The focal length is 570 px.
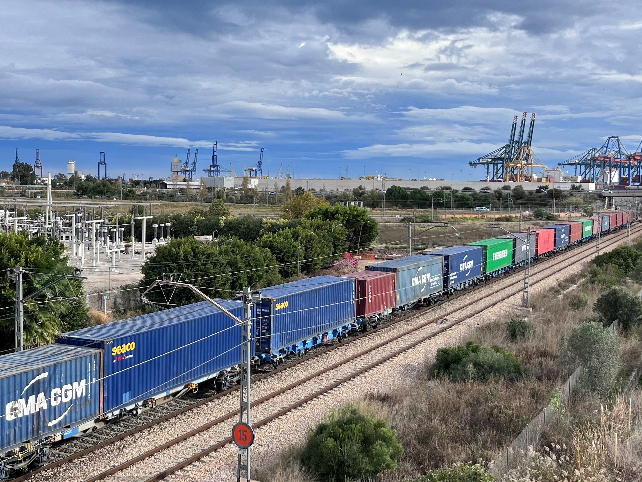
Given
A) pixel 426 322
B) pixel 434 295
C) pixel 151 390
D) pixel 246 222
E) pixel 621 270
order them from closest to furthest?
pixel 151 390
pixel 426 322
pixel 434 295
pixel 621 270
pixel 246 222

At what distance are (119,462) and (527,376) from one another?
47.5 feet

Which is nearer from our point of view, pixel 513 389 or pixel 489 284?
pixel 513 389

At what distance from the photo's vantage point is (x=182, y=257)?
32.5 m

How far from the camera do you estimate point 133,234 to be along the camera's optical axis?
4739 centimetres

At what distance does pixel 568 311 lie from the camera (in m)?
33.8

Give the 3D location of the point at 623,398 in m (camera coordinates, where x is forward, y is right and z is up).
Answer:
(15.16, 7.99, -4.16)

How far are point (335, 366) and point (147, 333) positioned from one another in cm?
972

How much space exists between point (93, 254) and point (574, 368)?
1463 inches

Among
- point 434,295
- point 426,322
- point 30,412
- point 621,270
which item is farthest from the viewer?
point 621,270

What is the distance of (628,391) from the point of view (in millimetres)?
17580

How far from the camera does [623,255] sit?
165ft

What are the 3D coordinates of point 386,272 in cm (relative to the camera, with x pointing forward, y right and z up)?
(3218, 366, -179)

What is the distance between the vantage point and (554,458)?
11.2m

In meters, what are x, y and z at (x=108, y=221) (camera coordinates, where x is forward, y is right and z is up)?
(71.13, -26.48, 2.39)

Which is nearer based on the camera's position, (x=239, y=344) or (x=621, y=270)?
(x=239, y=344)

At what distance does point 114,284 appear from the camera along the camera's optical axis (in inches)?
1631

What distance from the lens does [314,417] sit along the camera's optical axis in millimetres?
19202

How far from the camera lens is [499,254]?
50.0 meters

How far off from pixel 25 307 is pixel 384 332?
1793 cm

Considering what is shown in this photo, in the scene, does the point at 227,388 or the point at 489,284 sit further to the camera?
the point at 489,284

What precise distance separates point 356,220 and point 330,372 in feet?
119

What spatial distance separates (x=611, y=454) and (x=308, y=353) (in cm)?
1584
